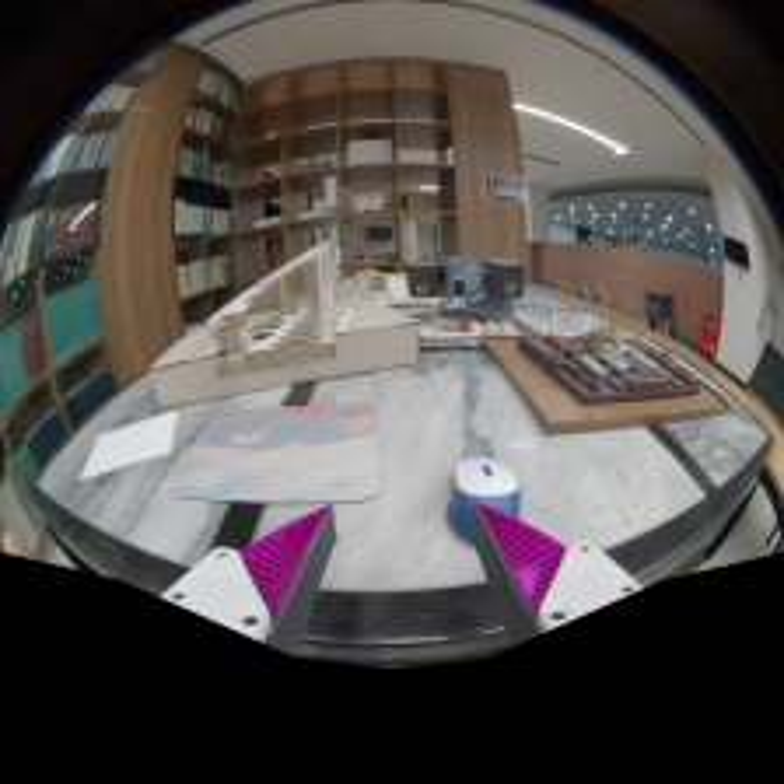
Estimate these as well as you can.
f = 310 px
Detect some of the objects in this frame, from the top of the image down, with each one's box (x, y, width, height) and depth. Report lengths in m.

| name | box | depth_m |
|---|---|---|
| white architectural model | [150, 242, 270, 164] | 0.522 |
| black computer monitor | [486, 259, 39, 39] | 0.713 |
| black computer monitor | [406, 262, 38, 36] | 0.820 |
| brown architectural model | [518, 329, 182, 77] | 0.483 |
| colorful mouse pad | [175, 402, 207, 102] | 0.356 |
| blue and white mouse | [448, 458, 74, 81] | 0.250 |

